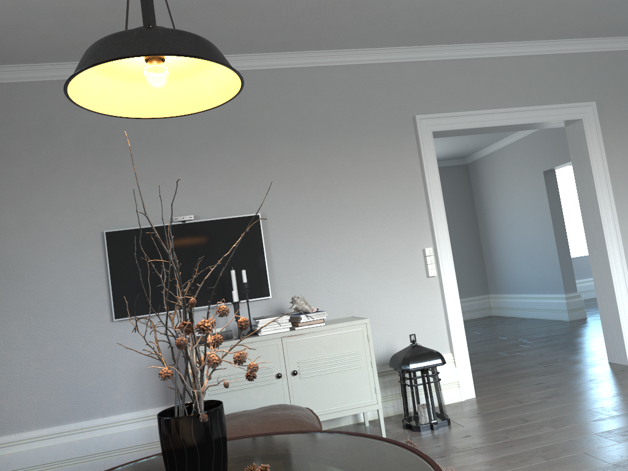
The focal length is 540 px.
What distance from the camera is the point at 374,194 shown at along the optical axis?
4.13 metres

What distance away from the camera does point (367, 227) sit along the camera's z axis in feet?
13.4

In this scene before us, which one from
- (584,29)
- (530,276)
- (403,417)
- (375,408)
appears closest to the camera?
(375,408)

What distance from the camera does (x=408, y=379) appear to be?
11.6ft

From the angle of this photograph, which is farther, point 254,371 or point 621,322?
point 621,322

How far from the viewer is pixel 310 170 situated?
405cm

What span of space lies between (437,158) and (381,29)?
5.46 m

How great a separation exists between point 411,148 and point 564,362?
242cm

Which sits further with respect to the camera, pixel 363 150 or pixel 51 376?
pixel 363 150

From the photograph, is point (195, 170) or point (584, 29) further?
point (584, 29)

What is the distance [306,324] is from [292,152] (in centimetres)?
131

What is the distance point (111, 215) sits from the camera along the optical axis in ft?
12.2

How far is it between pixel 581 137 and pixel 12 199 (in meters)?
4.43

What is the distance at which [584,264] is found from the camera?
386 inches

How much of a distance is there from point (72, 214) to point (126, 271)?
0.53m

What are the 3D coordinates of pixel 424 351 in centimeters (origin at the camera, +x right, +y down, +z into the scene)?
(72, 78, 355)

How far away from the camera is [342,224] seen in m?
4.05

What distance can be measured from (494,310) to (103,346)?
281 inches

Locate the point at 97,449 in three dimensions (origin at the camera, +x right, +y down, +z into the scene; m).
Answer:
(-1.39, 1.40, 3.49)

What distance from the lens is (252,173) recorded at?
13.0 feet

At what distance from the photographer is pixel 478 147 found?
8.65 m

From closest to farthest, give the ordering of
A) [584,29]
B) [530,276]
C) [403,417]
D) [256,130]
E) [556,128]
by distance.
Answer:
[403,417] → [256,130] → [584,29] → [556,128] → [530,276]

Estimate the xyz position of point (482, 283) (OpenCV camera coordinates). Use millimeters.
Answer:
(2902, 887, 9340)
